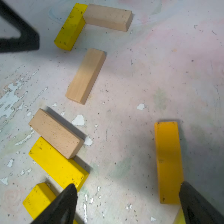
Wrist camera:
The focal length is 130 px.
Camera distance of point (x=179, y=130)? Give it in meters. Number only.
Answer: 0.17
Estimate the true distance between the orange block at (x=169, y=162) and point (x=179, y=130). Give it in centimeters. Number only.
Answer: 5
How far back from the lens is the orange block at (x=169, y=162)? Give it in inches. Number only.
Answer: 6
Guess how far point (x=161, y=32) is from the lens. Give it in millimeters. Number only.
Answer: 217
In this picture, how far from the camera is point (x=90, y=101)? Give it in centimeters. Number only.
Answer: 22
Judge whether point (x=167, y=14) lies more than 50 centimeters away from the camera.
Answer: No.
